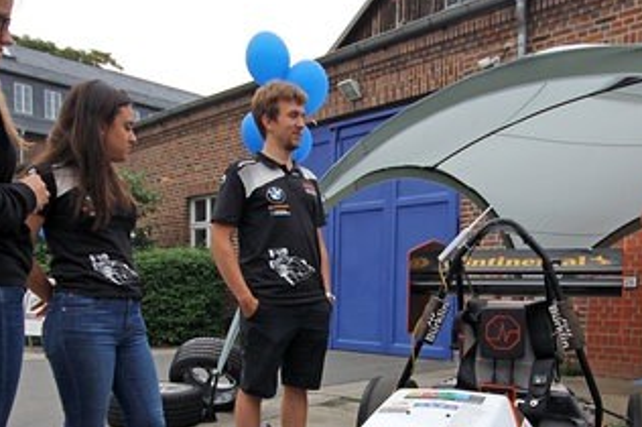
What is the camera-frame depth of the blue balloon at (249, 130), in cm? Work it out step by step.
Edge pixels: (245, 114), (257, 152)
Actual size across the view ≈ 33.7 cm
Size in pixels = √((257 − 245)² + (152 − 114)²) = 40 px
Focal length ≈ 700 px
Depth = focal length × actual size / size in pixels = 700 × 33.7 / 40 = 589.8 cm
